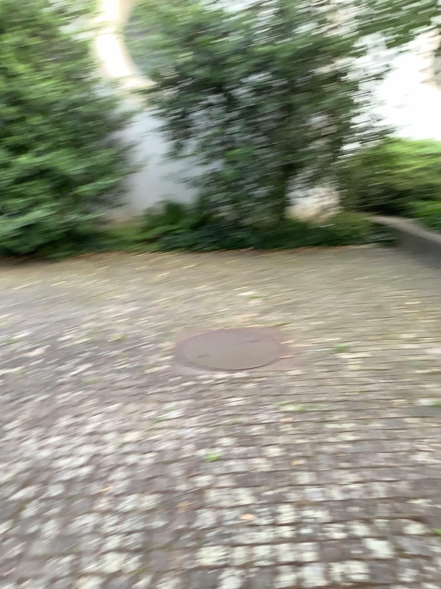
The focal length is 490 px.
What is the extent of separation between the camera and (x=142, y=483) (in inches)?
88.4

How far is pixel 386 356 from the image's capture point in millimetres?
3461

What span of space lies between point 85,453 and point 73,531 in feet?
1.78

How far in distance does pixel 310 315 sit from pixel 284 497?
250 centimetres

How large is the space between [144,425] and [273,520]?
99cm

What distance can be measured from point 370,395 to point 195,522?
1404 millimetres

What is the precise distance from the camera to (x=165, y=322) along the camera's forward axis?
175 inches

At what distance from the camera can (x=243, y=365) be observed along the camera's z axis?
3.45 m

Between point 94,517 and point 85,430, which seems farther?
point 85,430

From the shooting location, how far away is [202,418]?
277 centimetres

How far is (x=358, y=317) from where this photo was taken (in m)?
4.33

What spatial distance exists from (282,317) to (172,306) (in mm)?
1146

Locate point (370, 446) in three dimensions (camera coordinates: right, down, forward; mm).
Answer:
(739, 764, 2438)

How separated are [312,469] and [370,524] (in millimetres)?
400

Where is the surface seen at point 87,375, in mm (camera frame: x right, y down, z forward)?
(-934, 572, 3408)

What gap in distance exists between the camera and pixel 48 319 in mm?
4605

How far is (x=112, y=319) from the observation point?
4543 millimetres

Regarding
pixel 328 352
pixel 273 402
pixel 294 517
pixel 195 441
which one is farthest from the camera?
pixel 328 352

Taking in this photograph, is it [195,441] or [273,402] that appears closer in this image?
[195,441]

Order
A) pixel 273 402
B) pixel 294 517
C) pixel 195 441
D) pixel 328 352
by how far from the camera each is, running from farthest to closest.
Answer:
pixel 328 352 → pixel 273 402 → pixel 195 441 → pixel 294 517

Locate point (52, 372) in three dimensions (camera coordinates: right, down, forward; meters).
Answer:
(-1.20, 0.57, 3.47)

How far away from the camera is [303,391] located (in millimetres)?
3047

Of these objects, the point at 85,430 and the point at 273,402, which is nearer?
the point at 85,430
